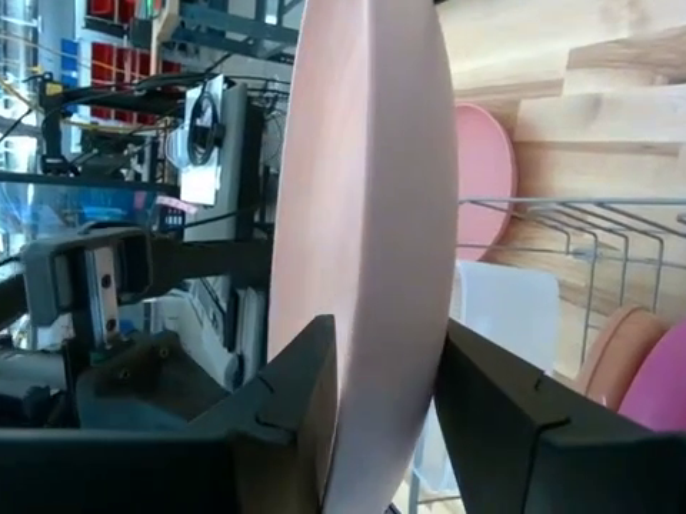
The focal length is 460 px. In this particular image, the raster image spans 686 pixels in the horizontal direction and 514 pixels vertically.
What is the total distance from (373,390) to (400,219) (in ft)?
0.10

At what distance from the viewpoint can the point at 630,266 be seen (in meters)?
0.39

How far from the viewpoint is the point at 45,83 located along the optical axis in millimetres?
1156

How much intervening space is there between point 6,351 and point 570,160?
465mm

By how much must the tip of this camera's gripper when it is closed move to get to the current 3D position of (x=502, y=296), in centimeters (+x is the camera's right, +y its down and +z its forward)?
(11.8, 1.3, 26.6)

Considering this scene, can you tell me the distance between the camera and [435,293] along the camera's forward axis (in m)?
0.08

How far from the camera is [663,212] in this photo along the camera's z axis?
0.37 meters

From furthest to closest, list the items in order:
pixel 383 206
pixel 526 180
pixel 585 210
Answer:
pixel 526 180 → pixel 585 210 → pixel 383 206

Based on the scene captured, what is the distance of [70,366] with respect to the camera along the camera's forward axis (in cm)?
19.7

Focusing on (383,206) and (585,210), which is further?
(585,210)

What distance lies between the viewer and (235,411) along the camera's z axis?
0.205ft

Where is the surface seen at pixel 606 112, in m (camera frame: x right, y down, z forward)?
(0.237, -0.130, 0.414)

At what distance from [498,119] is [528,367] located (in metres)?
0.51

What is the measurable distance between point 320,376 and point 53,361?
0.19 meters

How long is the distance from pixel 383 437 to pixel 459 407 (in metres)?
0.01

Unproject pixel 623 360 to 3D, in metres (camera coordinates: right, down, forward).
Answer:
(0.146, 0.054, 0.238)

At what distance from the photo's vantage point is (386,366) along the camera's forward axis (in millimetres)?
80

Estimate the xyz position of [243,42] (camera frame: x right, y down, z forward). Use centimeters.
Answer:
(-61.6, -133.7, 288.1)

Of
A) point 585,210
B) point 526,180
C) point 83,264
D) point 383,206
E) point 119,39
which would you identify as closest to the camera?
point 383,206

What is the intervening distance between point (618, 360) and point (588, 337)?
0.20 m

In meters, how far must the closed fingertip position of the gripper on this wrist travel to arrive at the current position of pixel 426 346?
0.03

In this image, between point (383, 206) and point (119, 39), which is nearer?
point (383, 206)

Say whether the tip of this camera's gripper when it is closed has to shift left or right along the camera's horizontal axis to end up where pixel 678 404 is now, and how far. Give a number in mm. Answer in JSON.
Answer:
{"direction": "right", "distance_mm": 143}

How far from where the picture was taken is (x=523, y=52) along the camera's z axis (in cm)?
50.2

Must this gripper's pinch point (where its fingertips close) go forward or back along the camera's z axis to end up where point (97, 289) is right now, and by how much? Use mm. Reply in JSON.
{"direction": "forward", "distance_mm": 90}

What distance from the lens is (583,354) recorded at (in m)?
0.42

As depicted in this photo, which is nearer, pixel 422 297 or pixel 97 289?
pixel 422 297
